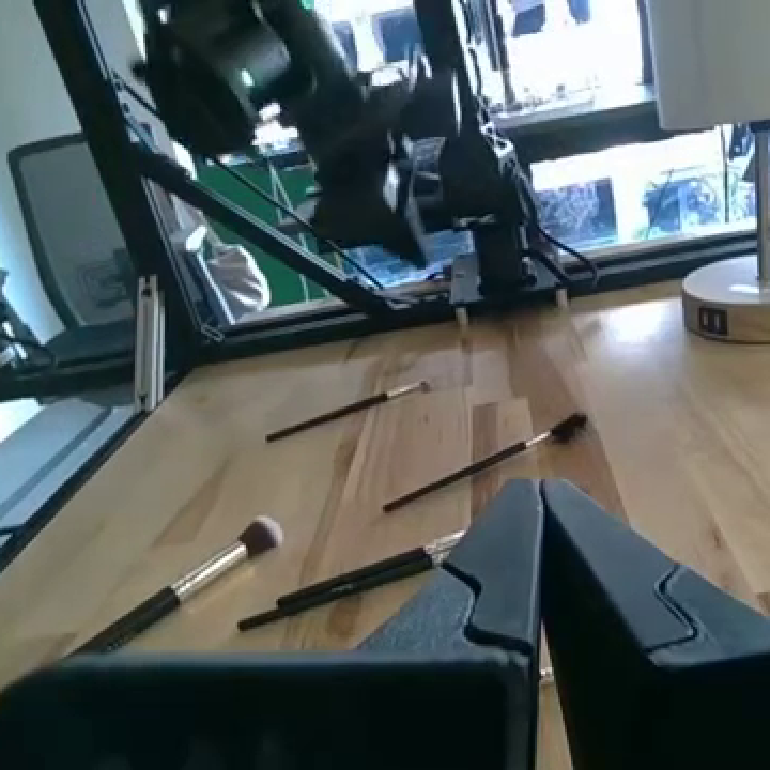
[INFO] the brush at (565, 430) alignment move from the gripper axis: Right 4.7 cm, down 14.1 cm.
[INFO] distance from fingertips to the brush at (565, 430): 37.4 cm.
